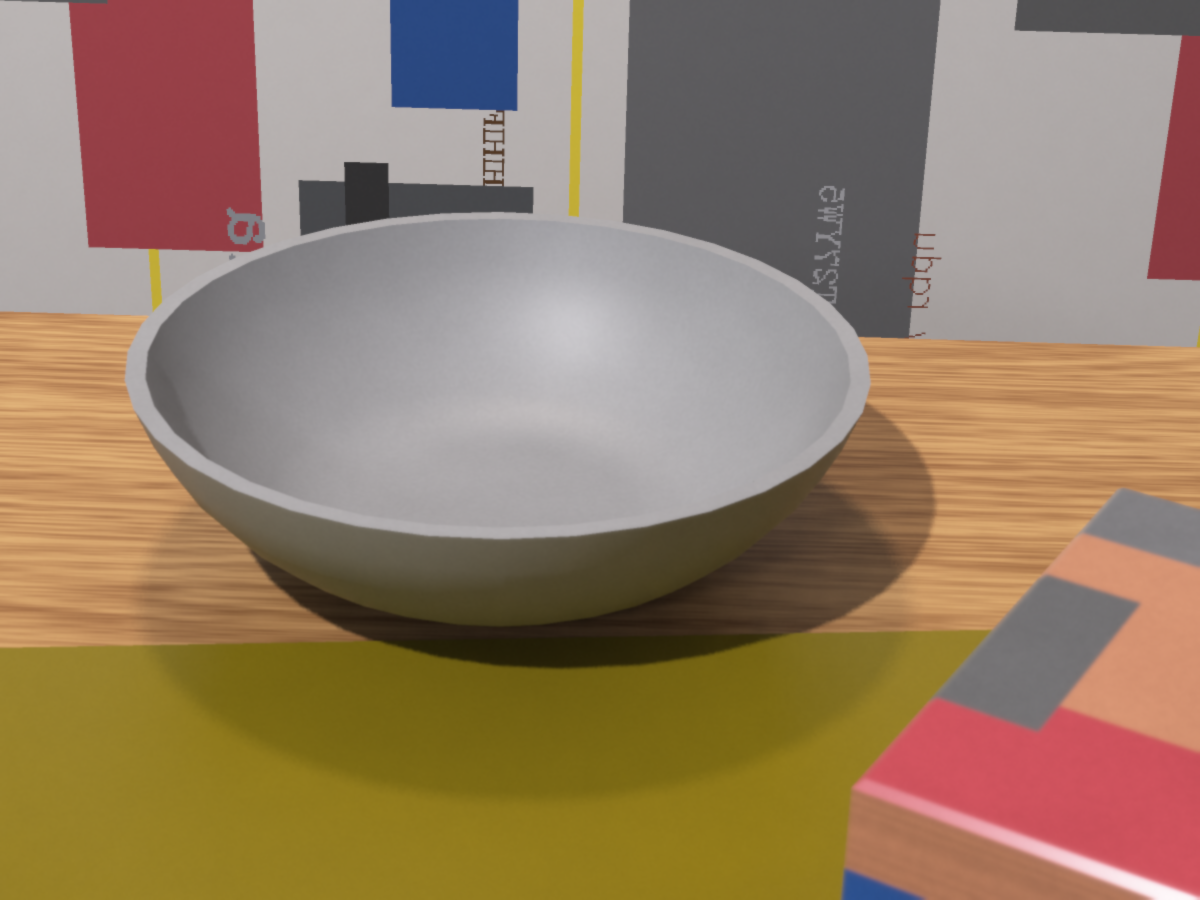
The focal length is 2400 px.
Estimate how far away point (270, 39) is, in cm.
69.0
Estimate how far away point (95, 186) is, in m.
0.71
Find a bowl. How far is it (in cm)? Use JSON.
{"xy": [497, 409], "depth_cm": 40.7}
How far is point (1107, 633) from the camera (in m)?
0.22
